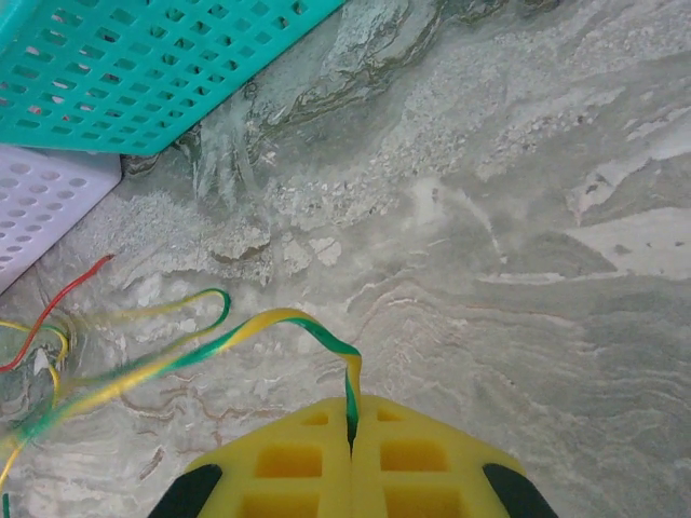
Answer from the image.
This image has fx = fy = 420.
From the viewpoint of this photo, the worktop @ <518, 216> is 136 millimeters away.
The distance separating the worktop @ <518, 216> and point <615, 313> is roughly 40 millimeters.
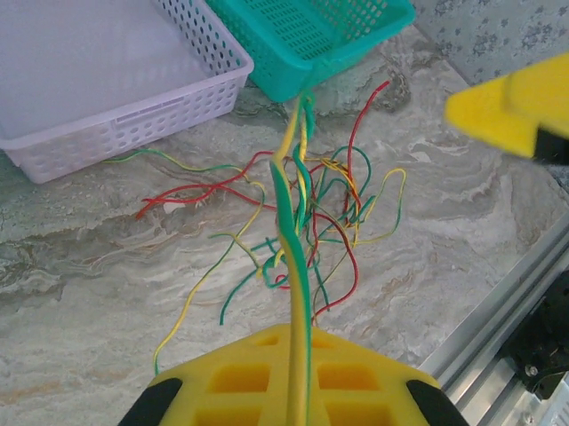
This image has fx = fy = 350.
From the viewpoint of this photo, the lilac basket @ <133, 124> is 342 millimeters away.
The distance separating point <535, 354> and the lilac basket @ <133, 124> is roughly 523 millimeters.
